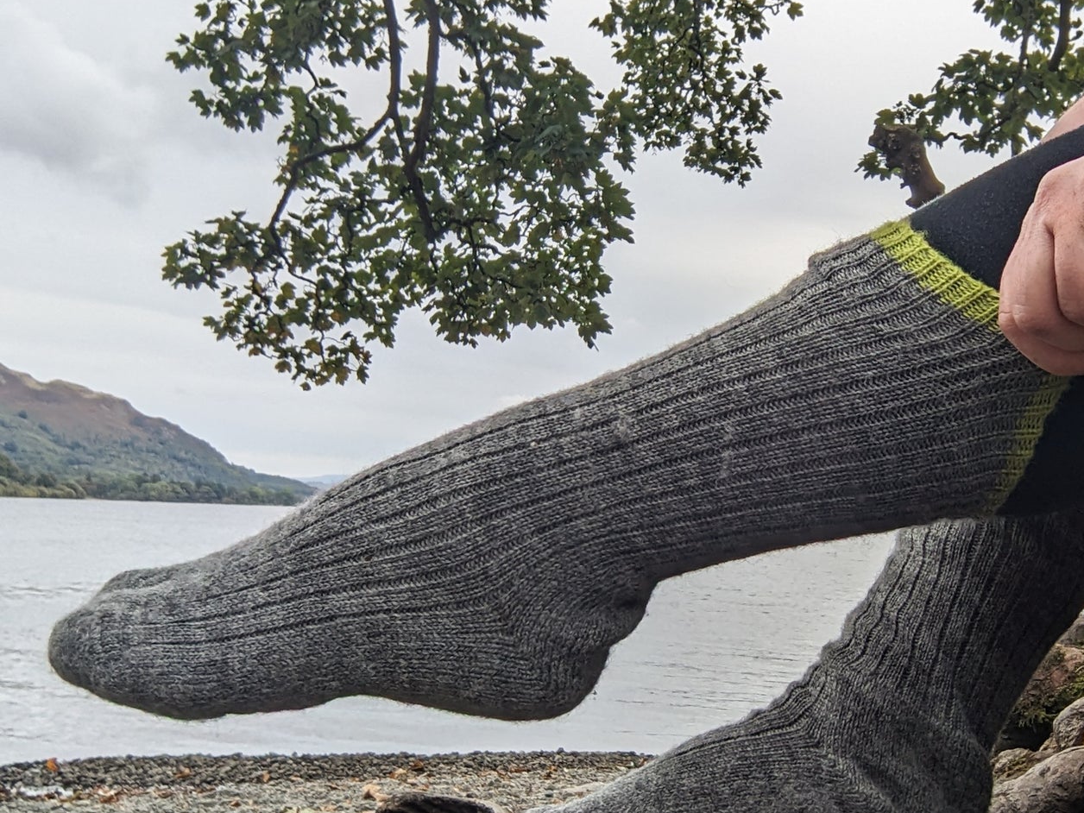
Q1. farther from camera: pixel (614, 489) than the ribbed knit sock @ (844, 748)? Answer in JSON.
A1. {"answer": false}

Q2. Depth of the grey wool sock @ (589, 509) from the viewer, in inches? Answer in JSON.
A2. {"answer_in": 27.4}

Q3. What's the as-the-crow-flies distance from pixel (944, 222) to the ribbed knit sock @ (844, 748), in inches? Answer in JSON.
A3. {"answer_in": 10.6}

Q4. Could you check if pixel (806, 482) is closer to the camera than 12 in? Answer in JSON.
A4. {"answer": false}

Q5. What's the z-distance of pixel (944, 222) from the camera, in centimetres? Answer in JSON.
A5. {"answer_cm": 66.8}

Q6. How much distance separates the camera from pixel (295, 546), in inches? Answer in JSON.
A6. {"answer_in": 28.4}

